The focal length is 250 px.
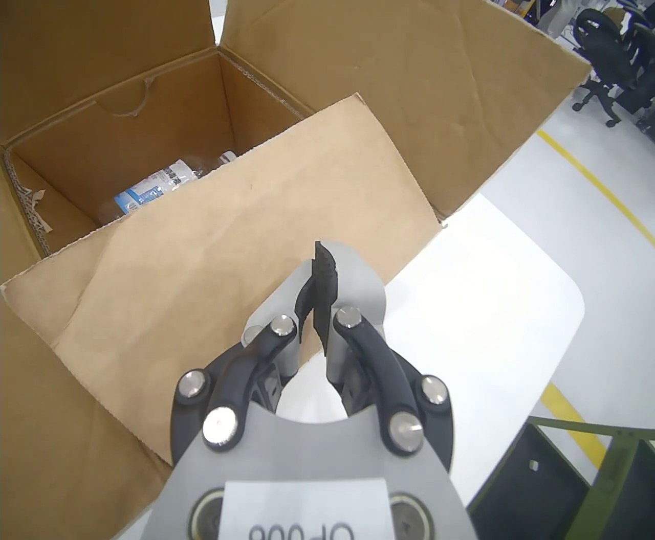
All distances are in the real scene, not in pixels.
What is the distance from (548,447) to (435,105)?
1.14 metres

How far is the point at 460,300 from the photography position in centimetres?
34.3

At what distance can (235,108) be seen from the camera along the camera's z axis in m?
0.30

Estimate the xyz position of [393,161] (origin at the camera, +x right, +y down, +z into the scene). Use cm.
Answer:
(5.8, -7.7, 18.3)

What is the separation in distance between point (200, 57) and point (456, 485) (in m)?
0.56

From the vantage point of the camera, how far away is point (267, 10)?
8.20 inches

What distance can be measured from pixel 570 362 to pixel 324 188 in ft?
4.88

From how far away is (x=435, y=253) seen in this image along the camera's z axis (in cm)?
36.8

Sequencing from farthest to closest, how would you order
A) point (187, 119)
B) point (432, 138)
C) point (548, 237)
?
point (548, 237) → point (187, 119) → point (432, 138)

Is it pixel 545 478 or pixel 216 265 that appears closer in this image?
pixel 216 265

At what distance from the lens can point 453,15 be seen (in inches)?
5.39

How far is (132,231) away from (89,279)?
0.03 meters

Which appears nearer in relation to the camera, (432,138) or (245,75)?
(432,138)

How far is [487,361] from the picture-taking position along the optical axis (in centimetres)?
31.5

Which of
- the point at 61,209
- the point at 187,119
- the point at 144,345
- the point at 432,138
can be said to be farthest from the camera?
the point at 187,119

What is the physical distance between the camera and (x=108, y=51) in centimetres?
19.7

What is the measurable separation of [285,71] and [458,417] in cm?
42.6

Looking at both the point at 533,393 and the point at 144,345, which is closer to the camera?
the point at 144,345

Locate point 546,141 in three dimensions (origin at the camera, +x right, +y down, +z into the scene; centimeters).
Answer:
(156.7, -82.8, 151.9)

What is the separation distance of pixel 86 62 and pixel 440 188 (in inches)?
12.54

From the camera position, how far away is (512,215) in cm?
124.3

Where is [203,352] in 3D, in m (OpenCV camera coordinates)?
(-0.061, 0.048, 0.130)

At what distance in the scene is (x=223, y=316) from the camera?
0.440 feet
